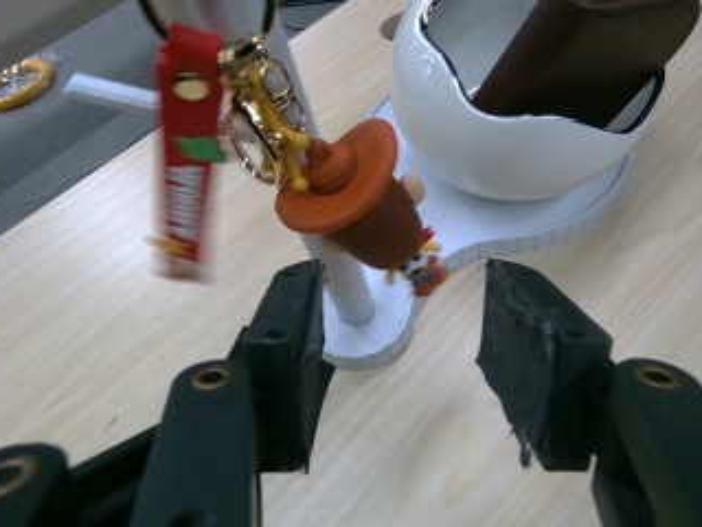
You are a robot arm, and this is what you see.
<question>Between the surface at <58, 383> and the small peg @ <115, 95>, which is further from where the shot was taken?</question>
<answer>Looking at the small peg @ <115, 95> and the surface at <58, 383>, the one further back is the surface at <58, 383>.</answer>
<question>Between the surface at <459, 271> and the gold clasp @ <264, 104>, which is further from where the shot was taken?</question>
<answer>Looking at the gold clasp @ <264, 104> and the surface at <459, 271>, the one further back is the surface at <459, 271>.</answer>
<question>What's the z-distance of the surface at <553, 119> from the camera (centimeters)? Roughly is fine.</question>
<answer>The camera sees the surface at <553, 119> at a depth of 19 centimeters.</answer>
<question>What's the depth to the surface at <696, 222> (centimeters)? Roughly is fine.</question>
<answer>The surface at <696, 222> is at a depth of 25 centimeters.</answer>
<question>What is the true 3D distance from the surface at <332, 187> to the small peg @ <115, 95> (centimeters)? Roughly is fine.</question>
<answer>The estimated distance from the small peg @ <115, 95> to the surface at <332, 187> is 7 centimeters.</answer>
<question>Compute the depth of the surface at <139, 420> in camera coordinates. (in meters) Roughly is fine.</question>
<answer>The surface at <139, 420> sits 0.24 meters from the camera.</answer>
